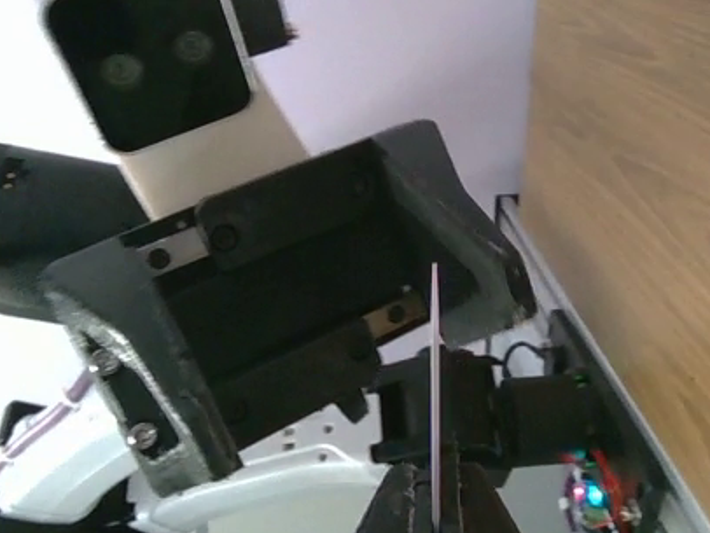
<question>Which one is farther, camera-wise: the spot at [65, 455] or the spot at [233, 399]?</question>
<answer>The spot at [65, 455].</answer>
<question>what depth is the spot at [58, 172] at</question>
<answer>10.0 inches.</answer>
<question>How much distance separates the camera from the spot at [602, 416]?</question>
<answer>17.5 inches.</answer>
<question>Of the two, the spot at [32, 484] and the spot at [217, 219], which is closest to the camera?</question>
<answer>The spot at [217, 219].</answer>
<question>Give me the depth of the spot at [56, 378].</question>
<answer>31.0 inches.</answer>
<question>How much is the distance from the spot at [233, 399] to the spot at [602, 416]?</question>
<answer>12.9 inches.</answer>
